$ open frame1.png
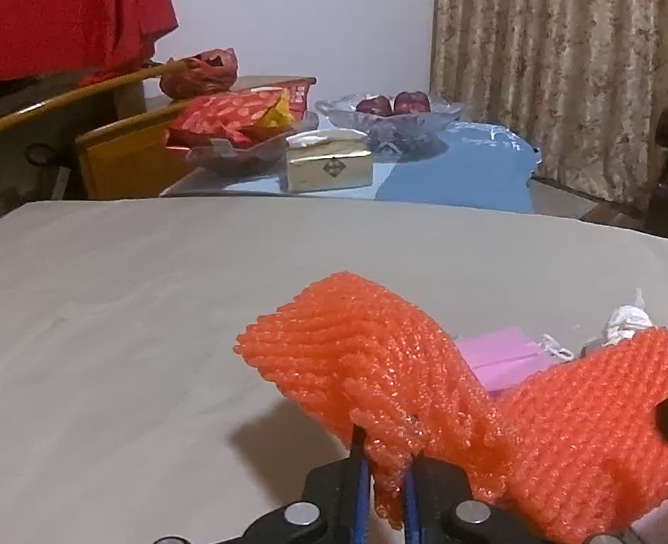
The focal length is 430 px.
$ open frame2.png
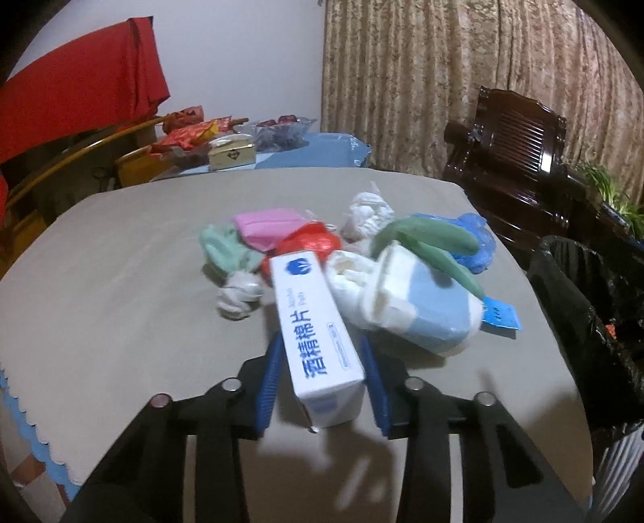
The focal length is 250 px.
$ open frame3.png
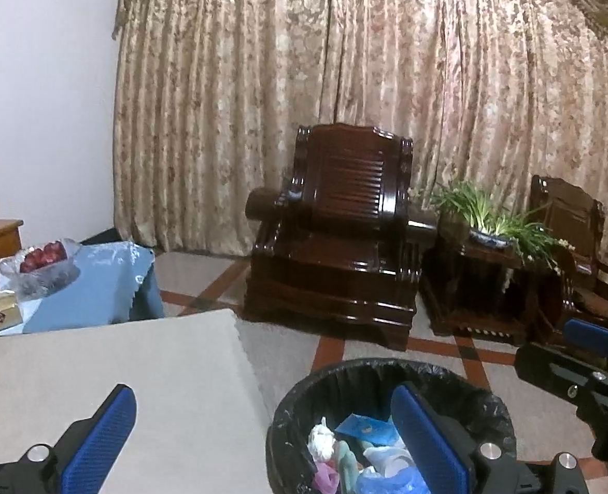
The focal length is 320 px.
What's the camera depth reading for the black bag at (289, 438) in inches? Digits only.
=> 12.7
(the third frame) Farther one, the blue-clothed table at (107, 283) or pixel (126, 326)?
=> blue-clothed table at (107, 283)
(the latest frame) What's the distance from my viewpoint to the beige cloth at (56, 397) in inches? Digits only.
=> 13.3
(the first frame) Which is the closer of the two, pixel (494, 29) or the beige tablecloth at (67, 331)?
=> beige tablecloth at (67, 331)
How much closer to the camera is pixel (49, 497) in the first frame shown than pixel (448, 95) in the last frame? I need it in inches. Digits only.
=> 59.3
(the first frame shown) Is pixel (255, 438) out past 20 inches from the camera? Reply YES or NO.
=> NO.
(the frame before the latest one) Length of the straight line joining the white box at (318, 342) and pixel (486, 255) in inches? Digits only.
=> 8.9
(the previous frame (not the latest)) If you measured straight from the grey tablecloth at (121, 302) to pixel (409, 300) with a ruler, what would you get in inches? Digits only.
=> 11.0
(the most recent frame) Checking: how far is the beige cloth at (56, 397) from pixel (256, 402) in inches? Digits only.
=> 12.8
